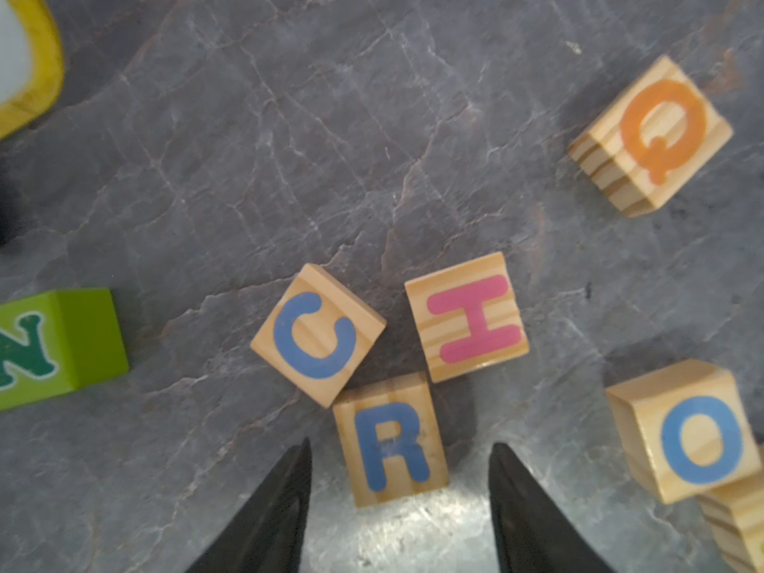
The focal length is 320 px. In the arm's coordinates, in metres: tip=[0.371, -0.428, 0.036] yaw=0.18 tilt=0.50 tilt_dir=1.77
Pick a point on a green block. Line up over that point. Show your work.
Green block: pixel (44, 341)
Spot straight below the gripper: (388, 464)
Error right in the image: about -0.100 m
Error up in the image: about 0.036 m
Image right, in the arm's axes = (cos(yaw), sin(yaw)) = (cos(0.18), sin(0.18)) = (0.984, 0.179)
Image up, in the arm's axes = (-sin(yaw), cos(yaw)) = (-0.179, 0.984)
Move = error right * image right + error up * image up = -0.100 * (0.984, 0.179) + 0.036 * (-0.179, 0.984) = (-0.105, 0.018) m
New position = tip + move = (0.371, -0.428) + (-0.105, 0.018) = (0.266, -0.410) m
Distance to move = sqrt((-0.105)^2 + 0.018^2) = 0.107 m
Lined up before the move (within 0.02 m)? 0.107 >= 0.02, so no
